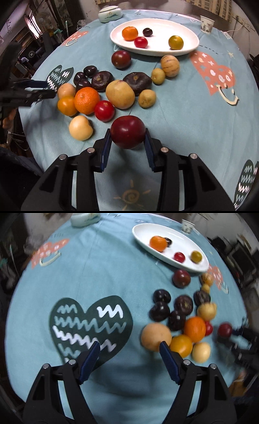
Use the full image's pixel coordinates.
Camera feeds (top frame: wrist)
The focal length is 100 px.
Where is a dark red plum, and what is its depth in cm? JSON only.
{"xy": [128, 131], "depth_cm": 9.4}
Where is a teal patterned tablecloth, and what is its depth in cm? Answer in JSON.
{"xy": [186, 104], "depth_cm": 14.7}
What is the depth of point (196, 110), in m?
0.139
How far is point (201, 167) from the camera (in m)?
0.048
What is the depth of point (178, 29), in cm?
22.8
